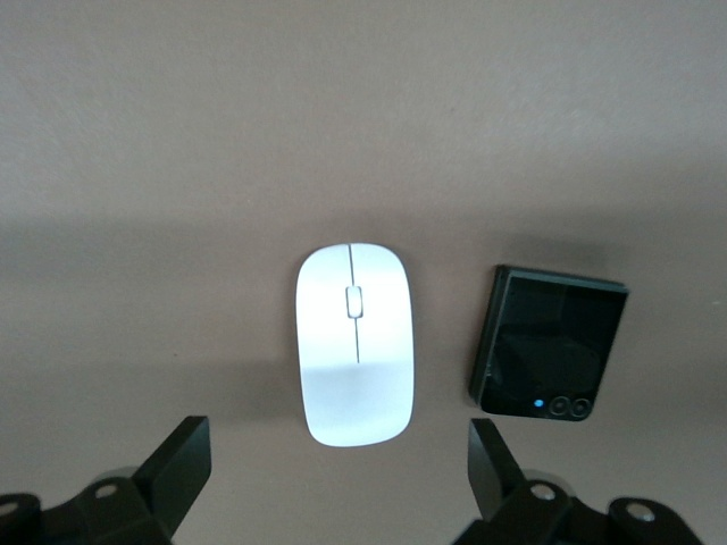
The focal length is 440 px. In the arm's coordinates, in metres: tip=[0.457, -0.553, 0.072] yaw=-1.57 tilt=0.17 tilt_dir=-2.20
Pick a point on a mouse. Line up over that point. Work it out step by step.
Mouse: pixel (354, 346)
Where the gripper would land: (331, 387)
Gap right in the picture ≈ 0.012 m
Gap up in the picture ≈ 0.021 m
Picture right, in the arm's axes = (cos(yaw), sin(yaw)) = (cos(-1.57), sin(-1.57)) = (0.001, -1.000)
Picture up, in the arm's axes = (-sin(yaw), cos(yaw)) = (1.000, 0.001)
Move = gap right × picture right + gap up × picture up = 0.012 × (0.001, -1.000) + 0.021 × (1.000, 0.001) = (0.021, -0.012) m
Target = tip + move = (0.457, -0.553) + (0.021, -0.012) = (0.478, -0.565) m
Length of the move = √(0.021² + (-0.012)²) = 0.024 m
Lined up before moving (within 0.02 m)? 0.024 ≥ 0.02, so no
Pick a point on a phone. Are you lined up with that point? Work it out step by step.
Phone: pixel (551, 344)
Where the gripper would land: (331, 387)
Gap right in the picture ≈ 0.118 m
Gap up in the picture ≈ 0.012 m
Picture right, in the arm's axes = (cos(yaw), sin(yaw)) = (cos(-1.57), sin(-1.57)) = (0.001, -1.000)
Picture up, in the arm's axes = (-sin(yaw), cos(yaw)) = (1.000, 0.001)
Move = gap right × picture right + gap up × picture up = 0.118 × (0.001, -1.000) + 0.012 × (1.000, 0.001) = (0.012, -0.118) m
Target = tip + move = (0.457, -0.553) + (0.012, -0.118) = (0.469, -0.671) m
Length of the move = √(0.012² + (-0.118)²) = 0.119 m
Lined up (within 0.02 m)? 0.119 ≥ 0.02, so no
